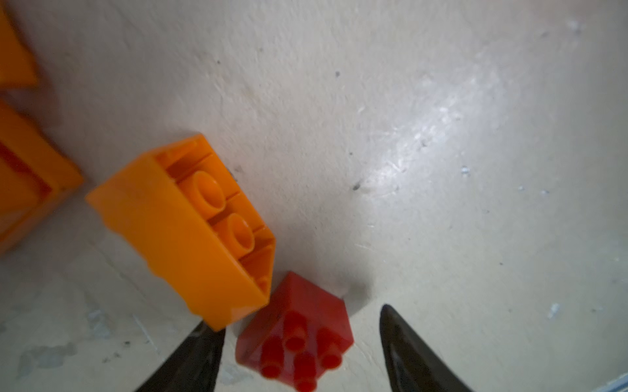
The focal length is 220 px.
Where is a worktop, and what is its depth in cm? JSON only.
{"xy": [441, 136], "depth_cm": 8.0}
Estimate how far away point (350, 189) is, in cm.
8.6
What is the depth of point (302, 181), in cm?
8.4
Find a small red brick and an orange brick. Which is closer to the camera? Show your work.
Small red brick: at (294, 335), depth ≈ 7.9 cm
Orange brick: at (183, 231), depth ≈ 5.5 cm
Compare the depths: 5.5 < 7.9
Closer: orange brick
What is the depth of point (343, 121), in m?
0.077
